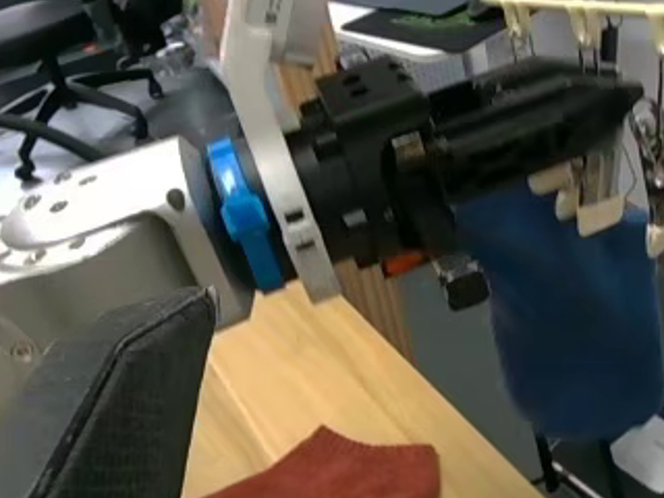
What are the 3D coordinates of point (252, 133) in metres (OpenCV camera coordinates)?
(-0.023, -0.034, 0.244)

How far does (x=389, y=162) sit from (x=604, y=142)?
74 mm

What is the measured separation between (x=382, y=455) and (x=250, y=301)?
20.8 centimetres

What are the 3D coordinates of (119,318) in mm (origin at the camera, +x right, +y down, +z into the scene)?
(-23, 7, 91)

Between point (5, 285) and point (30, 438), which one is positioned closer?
point (30, 438)

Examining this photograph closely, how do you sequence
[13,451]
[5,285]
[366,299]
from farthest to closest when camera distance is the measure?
[366,299] > [5,285] > [13,451]

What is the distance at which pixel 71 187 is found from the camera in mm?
257

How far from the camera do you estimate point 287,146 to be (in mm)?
249

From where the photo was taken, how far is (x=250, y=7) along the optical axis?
0.229 metres

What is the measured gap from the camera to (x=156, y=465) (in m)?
0.087

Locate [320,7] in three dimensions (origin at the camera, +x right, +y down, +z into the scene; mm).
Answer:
(-3, -71, 237)

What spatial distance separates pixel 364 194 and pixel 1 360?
111 mm

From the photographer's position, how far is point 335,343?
0.550 metres

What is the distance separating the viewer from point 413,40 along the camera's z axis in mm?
1083

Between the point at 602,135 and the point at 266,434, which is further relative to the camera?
the point at 266,434

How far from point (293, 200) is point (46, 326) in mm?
77

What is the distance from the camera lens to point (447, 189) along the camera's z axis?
25.0cm

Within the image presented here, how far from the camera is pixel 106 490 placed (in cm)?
7.5

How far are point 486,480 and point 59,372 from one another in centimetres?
37.6

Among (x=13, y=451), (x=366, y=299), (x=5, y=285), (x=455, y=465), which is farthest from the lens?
(x=366, y=299)

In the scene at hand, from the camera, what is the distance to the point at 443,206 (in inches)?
9.94

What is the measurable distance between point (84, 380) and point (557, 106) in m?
0.206
